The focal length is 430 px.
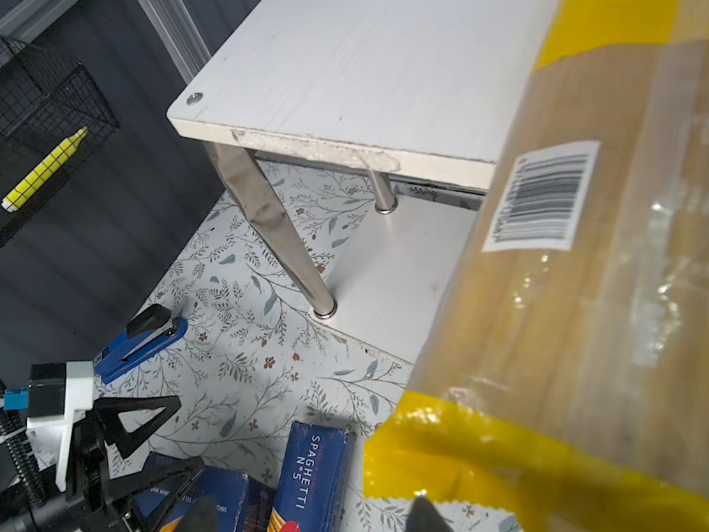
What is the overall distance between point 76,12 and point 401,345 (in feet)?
2.029

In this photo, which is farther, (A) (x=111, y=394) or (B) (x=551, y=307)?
(A) (x=111, y=394)

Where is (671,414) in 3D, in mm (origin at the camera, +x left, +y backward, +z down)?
(-67, -98, 30)

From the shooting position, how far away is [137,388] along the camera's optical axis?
23.91 inches

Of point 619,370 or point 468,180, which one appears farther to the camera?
point 468,180

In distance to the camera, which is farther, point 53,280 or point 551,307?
point 53,280

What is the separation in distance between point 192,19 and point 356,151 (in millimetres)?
639

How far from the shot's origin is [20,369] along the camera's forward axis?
60.8cm

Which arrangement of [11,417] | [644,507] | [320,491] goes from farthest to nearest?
[320,491] → [11,417] → [644,507]

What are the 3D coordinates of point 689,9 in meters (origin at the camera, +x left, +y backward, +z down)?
(-0.111, -0.158, -0.080)

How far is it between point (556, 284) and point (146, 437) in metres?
0.438

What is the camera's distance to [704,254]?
0.113 m

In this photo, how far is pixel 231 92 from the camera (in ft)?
0.930

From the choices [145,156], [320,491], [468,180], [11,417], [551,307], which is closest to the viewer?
[551,307]

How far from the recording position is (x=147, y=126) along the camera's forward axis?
70.5 centimetres

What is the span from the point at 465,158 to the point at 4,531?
0.412 m

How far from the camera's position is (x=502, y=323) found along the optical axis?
12.0 cm

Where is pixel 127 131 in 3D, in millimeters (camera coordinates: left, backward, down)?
(375, -677, -206)

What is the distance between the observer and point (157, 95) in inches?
27.92

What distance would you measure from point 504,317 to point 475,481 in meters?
0.040

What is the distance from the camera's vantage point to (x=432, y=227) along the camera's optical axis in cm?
53.9

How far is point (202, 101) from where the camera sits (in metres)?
0.290

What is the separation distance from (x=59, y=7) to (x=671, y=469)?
0.738 meters
